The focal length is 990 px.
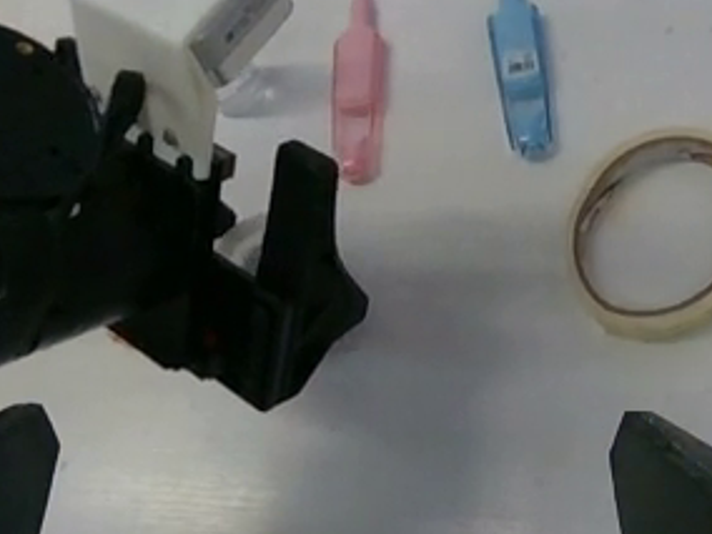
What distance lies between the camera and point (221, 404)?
483 millimetres

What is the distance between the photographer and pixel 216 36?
0.30 m

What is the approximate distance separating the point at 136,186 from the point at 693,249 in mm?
248

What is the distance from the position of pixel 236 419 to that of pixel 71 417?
9.5cm

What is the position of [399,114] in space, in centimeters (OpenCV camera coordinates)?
(2.3, -7.8, 51.1)

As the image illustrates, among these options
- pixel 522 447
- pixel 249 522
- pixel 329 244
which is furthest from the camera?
pixel 249 522

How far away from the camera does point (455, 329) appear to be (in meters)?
0.46

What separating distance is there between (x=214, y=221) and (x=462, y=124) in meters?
0.20

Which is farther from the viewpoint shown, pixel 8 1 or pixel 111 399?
pixel 8 1

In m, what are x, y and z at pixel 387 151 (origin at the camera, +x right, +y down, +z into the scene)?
(0.016, -0.058, 0.506)

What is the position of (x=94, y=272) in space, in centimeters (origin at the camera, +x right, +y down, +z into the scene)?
(-8.3, 0.2, 31.2)

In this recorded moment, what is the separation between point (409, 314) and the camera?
0.47m

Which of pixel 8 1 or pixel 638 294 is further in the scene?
pixel 8 1

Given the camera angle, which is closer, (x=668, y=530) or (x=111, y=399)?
(x=668, y=530)

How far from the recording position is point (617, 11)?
49.2 centimetres

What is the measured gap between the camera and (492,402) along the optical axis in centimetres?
43.9

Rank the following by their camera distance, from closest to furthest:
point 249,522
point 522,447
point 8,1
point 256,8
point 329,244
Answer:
point 256,8
point 329,244
point 522,447
point 249,522
point 8,1

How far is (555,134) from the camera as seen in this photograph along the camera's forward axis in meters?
0.48

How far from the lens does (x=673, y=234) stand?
44.1 centimetres

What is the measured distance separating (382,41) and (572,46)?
101 mm

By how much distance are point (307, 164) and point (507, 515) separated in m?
0.19

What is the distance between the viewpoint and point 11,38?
0.843 ft

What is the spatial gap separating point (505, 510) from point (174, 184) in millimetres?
203
